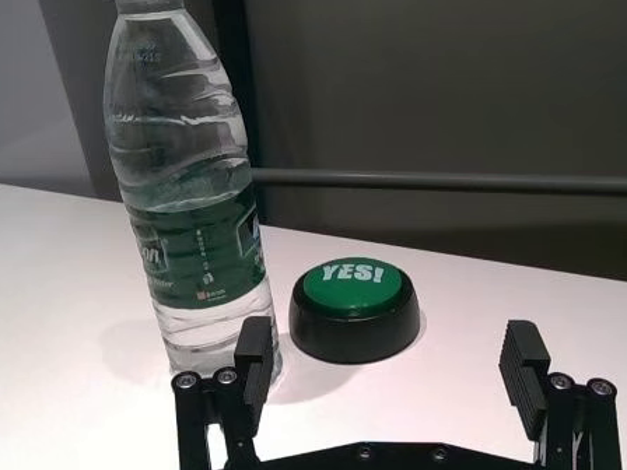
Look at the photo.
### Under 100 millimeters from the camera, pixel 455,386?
no

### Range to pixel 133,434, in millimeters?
about 280 millimeters

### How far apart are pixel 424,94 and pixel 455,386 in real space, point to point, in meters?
about 0.564 meters

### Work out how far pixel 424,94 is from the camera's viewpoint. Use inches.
about 30.3 inches

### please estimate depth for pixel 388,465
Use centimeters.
about 10.6 centimeters

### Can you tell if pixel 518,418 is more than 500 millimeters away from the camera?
no

